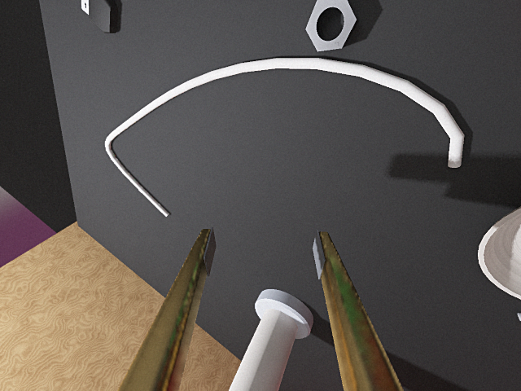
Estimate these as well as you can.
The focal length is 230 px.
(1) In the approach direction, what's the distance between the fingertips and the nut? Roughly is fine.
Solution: approximately 8 cm
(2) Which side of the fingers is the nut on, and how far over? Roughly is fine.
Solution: right by 3 cm
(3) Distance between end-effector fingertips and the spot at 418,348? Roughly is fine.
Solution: approximately 27 cm
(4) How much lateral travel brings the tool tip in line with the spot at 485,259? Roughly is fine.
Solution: right by 16 cm
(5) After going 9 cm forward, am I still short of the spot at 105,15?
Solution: yep
